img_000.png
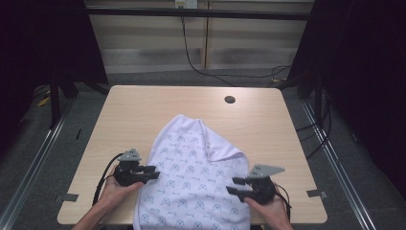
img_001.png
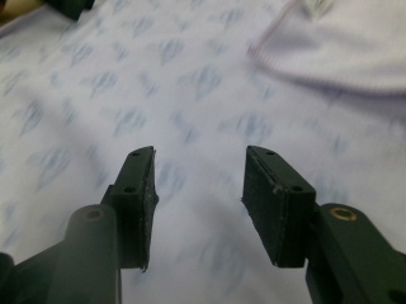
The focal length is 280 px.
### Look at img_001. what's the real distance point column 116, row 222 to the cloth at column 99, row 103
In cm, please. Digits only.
16.0

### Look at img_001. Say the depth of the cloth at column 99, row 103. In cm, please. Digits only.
20.3

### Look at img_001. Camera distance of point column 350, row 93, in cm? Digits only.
18.8

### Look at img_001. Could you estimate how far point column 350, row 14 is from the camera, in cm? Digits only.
22.6

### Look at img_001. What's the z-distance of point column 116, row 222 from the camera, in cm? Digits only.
6.4

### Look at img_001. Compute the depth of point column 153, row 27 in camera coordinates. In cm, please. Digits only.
25.1

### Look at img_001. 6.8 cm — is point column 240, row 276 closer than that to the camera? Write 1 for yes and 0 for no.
0

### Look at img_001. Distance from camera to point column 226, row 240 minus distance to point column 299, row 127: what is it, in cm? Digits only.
-3.7

